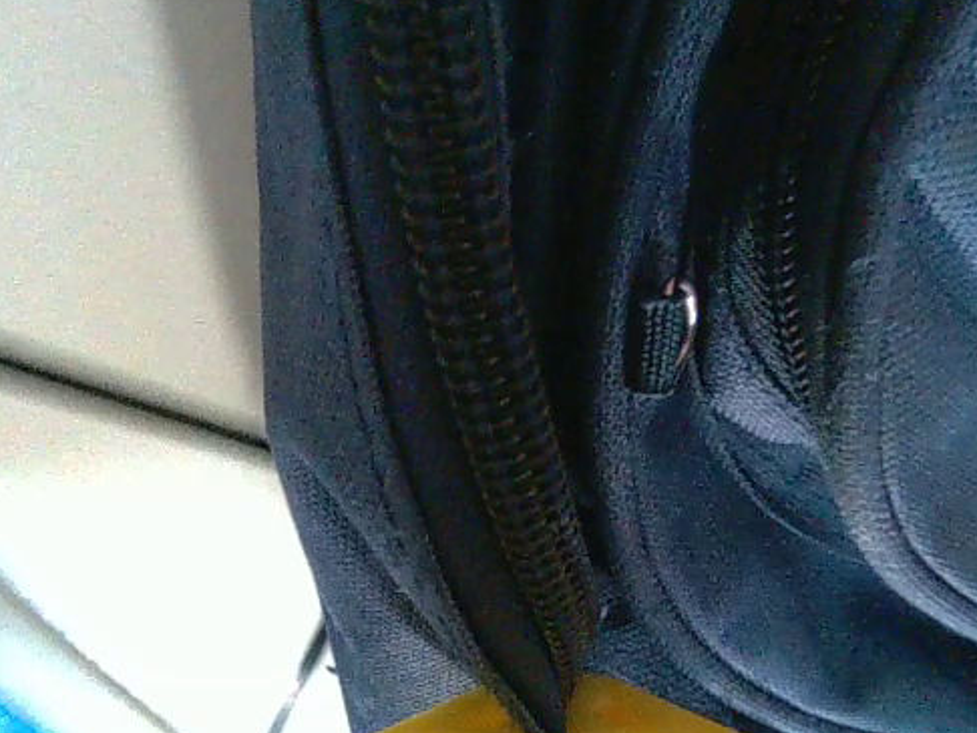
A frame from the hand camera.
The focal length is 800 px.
If this photo were printed as a transparency, would the backpack @ (718, 280) appear on the left or right when viewed face-up?
Answer: Right
I want a half-size crop that excludes the part of the backpack @ (718, 280). Which half do I discard, left or right?
Answer: Right
